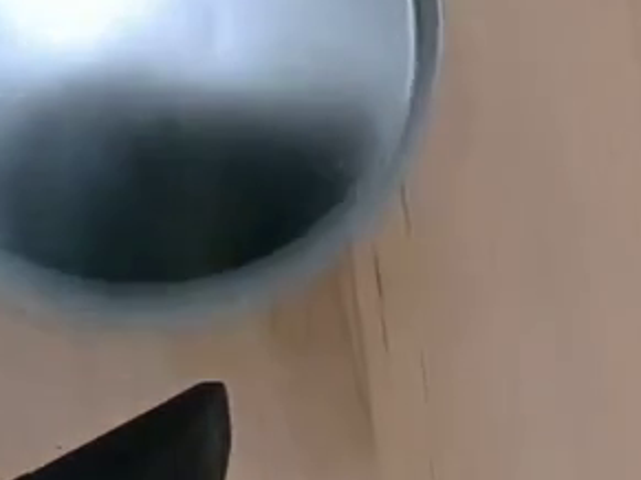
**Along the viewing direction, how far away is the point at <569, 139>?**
approximately 19.0cm

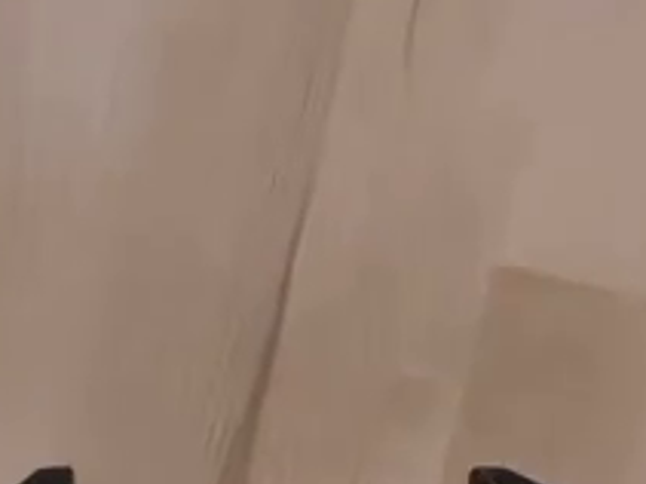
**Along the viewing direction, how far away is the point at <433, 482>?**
approximately 24.1cm

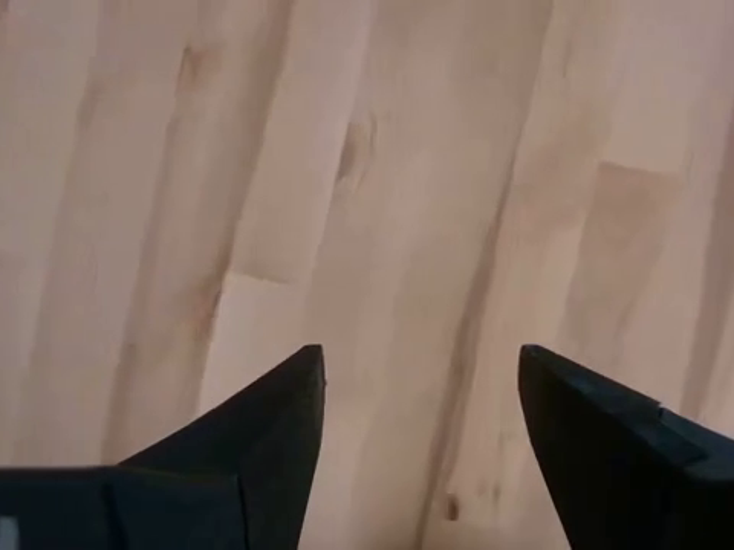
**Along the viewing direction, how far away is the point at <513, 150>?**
approximately 26.9cm

